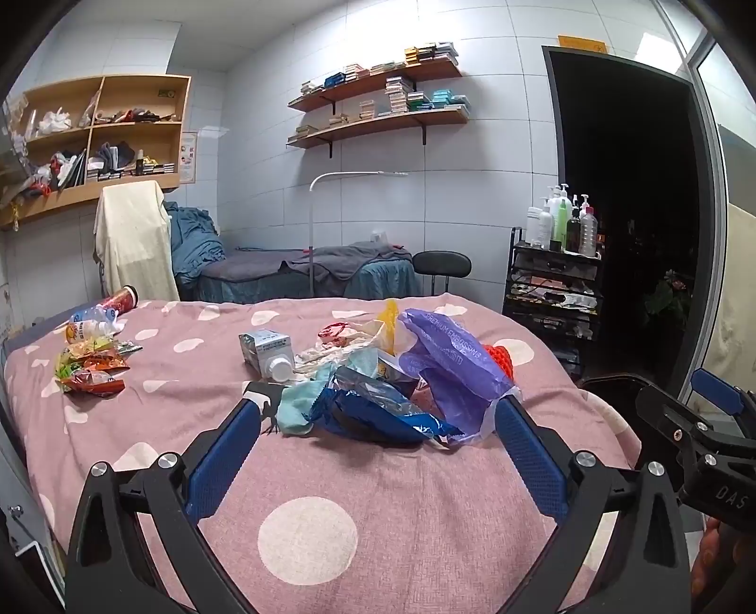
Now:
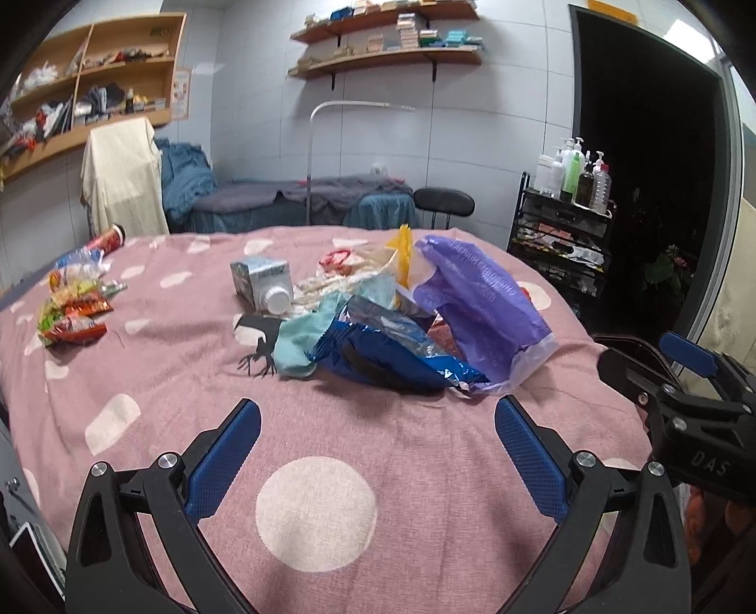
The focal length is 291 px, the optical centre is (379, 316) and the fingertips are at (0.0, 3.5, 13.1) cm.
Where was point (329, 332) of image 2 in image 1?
[321, 397]
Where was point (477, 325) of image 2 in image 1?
[454, 385]
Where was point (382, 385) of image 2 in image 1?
[367, 440]
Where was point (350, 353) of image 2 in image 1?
[338, 414]
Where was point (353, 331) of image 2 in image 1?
[338, 396]
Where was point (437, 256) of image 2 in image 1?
[415, 328]
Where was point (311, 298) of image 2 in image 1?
[310, 367]
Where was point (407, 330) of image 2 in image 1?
[388, 394]
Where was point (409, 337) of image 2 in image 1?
[391, 399]
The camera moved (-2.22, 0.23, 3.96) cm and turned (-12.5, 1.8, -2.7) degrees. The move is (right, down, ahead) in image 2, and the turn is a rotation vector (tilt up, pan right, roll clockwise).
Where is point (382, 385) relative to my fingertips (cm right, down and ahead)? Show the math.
Same point in image 1: (367, 440)
Lens distortion: small
With the camera's turn undone = (367, 440) rotated by (12.5, -1.8, 2.7) degrees = (355, 370)
Shift in x = 355 - 382 = -27 px
Pixels from centre = 355 - 379 = -24 px
Depth = (focal length * move right - pixels from centre * move ahead) / shift = (291 * (-2.22) - (-24) * 3.96) / (-27) = (-646.02 - (-95.04)) / (-27) = -550.98 / (-27) = 20.4 cm
Right of the camera = (x - centre x) * depth / focal length = (382 - 379) * 20.4 / 291 = 0.2 cm
Down from the camera = (y - centre y) * depth / focal length = (385 - 316) * 20.4 / 291 = 4.8 cm
From the fingertips = (right, down, depth) - fingertips = (0.2, 4.8, 20.4) - (0.0, 3.5, 13.1) = (0.2, 1.3, 7.3) cm
Between the fingers? no
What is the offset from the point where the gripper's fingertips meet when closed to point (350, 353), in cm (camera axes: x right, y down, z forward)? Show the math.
Same point in image 1: (338, 414)
Lens distortion: too large to triangulate
Estimated depth ~ 18.4 cm
Right of the camera = (x - centre x) * depth / focal length = (350 - 379) * 18.4 / 291 = -1.8 cm
Down from the camera = (y - centre y) * depth / focal length = (353 - 316) * 18.4 / 291 = 2.3 cm
From the fingertips = (right, down, depth) - fingertips = (-1.8, 2.3, 18.4) - (0.0, 3.5, 13.1) = (-1.8, -1.2, 5.3) cm
Between the fingers? no
